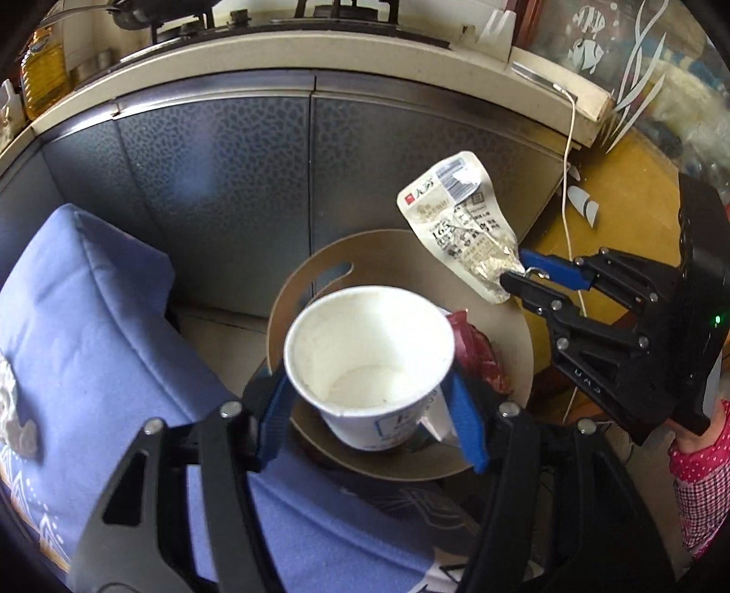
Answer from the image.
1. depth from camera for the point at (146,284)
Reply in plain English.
I'd say 33.6 cm.
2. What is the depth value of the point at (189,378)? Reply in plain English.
Somewhere near 13.5 cm.
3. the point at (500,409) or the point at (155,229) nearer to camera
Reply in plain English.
The point at (500,409), by the look of it.
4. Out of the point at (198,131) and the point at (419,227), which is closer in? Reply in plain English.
Going with the point at (419,227).
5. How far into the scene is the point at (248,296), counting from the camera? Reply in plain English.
The camera is 68.2 cm from the point at (248,296).
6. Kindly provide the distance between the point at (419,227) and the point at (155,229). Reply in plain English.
Approximately 59.9 cm.
